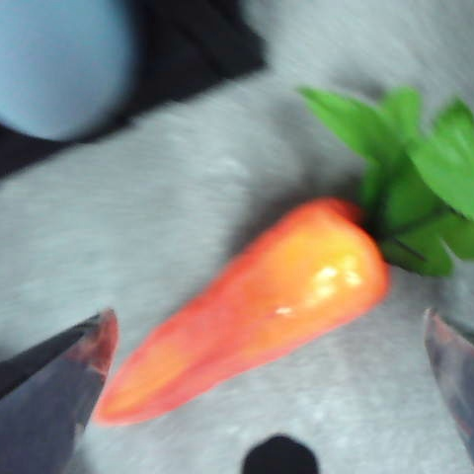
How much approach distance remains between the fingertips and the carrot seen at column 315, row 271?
0.5cm
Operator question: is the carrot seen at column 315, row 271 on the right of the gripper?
yes
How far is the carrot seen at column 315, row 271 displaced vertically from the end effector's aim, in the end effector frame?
up 1.4cm
